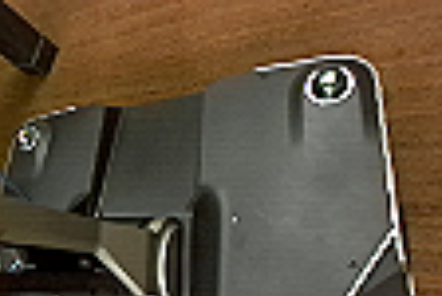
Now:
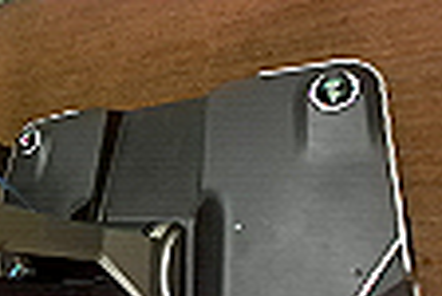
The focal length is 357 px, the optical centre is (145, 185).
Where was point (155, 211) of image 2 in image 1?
[152, 206]
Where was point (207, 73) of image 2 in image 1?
[203, 70]
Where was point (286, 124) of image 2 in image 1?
[281, 119]
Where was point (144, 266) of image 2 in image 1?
[140, 259]
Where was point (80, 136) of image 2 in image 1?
[79, 132]
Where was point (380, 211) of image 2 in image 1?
[374, 203]
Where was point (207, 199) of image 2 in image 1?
[203, 195]
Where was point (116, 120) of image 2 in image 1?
[113, 116]
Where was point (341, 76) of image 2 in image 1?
[337, 72]
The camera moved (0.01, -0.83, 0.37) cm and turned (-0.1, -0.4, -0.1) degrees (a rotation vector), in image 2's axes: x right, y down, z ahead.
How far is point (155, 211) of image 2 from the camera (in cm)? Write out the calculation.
Same point in image 1: (152, 206)
Lens distortion: small
Without the rotation = (152, 206) rotated by (0.1, 0.4, 0.1) degrees = (154, 205)
Parallax in y = 205 - 211 = -6 px, too small to triangulate
Depth by eye ≈ 54.9 cm
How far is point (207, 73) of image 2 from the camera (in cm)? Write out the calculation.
Same point in image 1: (203, 70)
Lens distortion: small
Without the rotation = (203, 70) rotated by (0.1, 0.4, 0.1) degrees = (206, 69)
Parallax in y = 69 - 73 = -4 px, too small to triangulate
Depth by eye ≈ 72.5 cm
